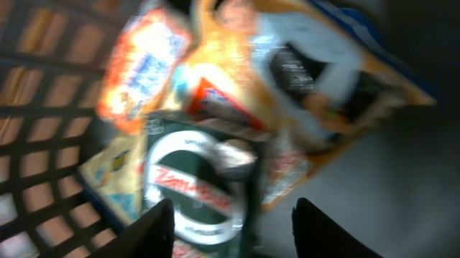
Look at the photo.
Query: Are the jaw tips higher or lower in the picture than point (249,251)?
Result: The jaw tips are higher in the picture.
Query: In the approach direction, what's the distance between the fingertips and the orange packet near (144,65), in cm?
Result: That'd be 6.5 centimeters.
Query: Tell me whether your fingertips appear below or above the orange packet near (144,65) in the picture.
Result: In the picture, the fingertips are below the orange packet near (144,65).
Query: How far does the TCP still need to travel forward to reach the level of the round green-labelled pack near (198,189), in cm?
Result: 1.7 centimeters or so.
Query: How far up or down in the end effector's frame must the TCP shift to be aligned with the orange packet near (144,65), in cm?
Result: It's 4.6 centimeters up in the gripper's frame.
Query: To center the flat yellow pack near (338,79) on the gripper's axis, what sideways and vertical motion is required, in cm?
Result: Go 4.4 centimeters right and 4.9 centimeters up.
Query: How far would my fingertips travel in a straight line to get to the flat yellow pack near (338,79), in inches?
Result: 2.7 inches, roughly.
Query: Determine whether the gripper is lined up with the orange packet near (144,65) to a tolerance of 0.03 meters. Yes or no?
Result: no
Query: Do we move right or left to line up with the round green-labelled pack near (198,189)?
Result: Confirmed: left.
